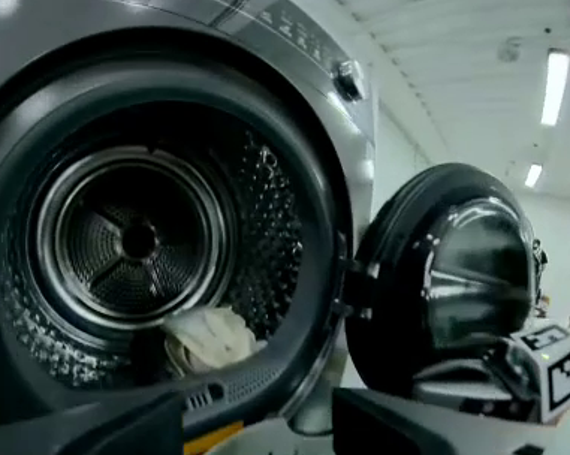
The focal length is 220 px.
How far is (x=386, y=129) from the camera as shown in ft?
8.972

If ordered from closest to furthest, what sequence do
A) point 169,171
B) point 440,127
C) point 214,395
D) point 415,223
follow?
point 214,395 → point 415,223 → point 169,171 → point 440,127

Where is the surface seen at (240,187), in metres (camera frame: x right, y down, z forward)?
(-0.125, -0.115, 0.641)

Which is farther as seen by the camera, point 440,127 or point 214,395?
point 440,127

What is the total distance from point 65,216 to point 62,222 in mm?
16

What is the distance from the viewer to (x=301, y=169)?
0.928 feet

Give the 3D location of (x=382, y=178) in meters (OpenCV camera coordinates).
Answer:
(1.144, -0.599, 2.666)

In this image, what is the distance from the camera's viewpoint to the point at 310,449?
0.225 m

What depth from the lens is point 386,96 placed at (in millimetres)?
2558

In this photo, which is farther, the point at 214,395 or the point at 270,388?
the point at 270,388

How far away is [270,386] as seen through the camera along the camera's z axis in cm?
26.4

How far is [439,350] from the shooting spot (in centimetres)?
24.9

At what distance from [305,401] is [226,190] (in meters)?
0.585

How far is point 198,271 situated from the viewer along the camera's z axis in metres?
0.651

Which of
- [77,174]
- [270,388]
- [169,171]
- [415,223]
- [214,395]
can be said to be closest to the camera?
[214,395]

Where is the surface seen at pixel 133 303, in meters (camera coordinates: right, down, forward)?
(-0.418, 0.194, 0.515)

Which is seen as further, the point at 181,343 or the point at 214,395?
the point at 181,343

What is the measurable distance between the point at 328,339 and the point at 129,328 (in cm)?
52.5

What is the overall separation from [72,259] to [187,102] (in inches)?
20.50

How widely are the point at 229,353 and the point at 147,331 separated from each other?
37.0 cm

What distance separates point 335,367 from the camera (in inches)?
13.34

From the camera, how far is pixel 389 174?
2802 mm

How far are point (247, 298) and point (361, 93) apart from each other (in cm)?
54.4
